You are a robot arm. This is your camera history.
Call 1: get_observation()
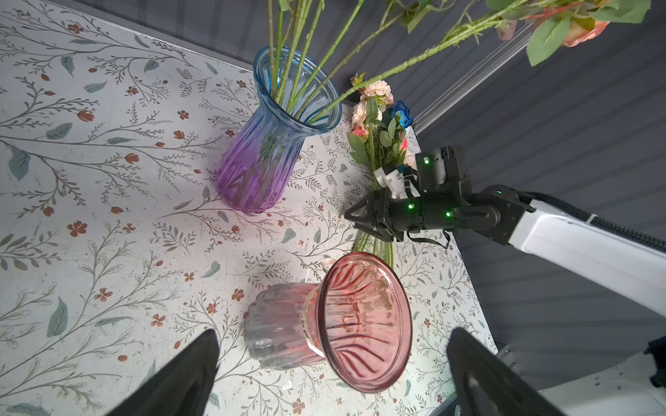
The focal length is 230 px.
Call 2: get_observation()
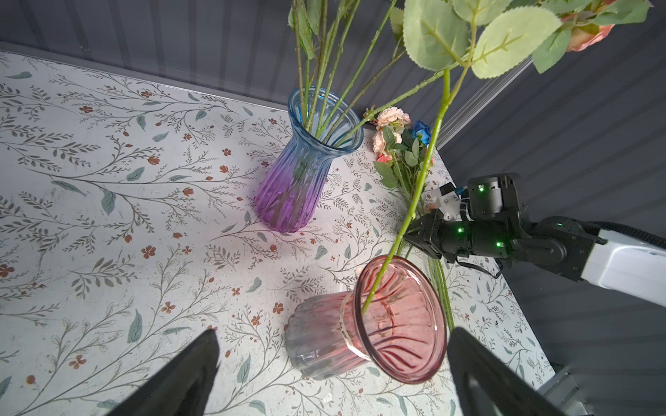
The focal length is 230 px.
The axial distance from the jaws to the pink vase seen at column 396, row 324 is 4 inches.
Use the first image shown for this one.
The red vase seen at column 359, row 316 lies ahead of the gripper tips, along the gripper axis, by 4 inches.
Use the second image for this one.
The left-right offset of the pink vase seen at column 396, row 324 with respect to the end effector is 3 inches right.
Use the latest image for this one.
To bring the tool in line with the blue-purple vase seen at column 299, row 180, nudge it left.
